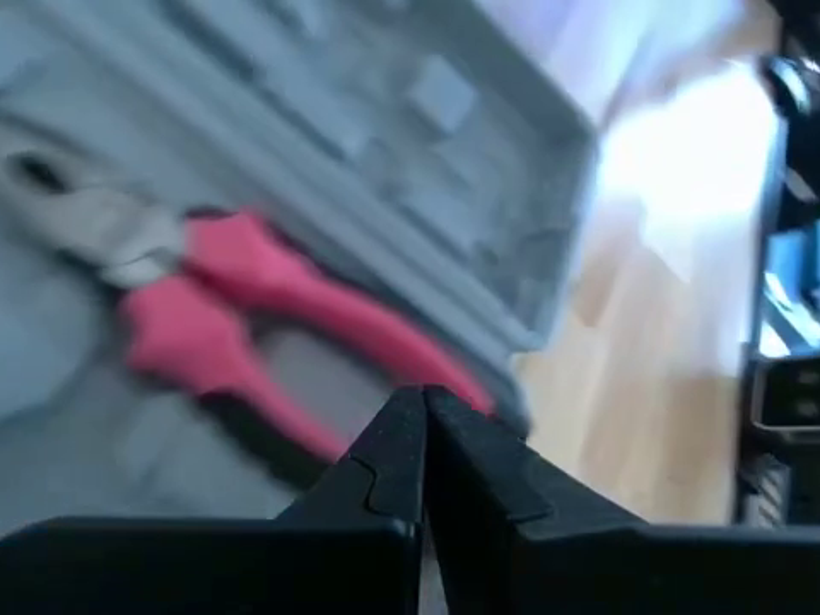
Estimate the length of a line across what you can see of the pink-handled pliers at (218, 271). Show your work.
Actual size: about 5.0 cm
Endpoints: (166, 379), (249, 210)
Apparent size = sqrt((249 - 166)^2 + (379 - 210)^2) = 188 px
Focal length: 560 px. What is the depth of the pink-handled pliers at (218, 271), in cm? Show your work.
Distance from the camera = focal length * actual size / apparent size = 560 * 5.0 / 188 = 14.9 cm
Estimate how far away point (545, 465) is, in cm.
7.0
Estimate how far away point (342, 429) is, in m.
0.156
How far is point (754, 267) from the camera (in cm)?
34.9
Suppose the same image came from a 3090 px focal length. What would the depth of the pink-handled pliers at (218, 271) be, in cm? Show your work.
Distance from the camera = focal length * actual size / apparent size = 3090 * 5.0 / 188 = 82.2 cm
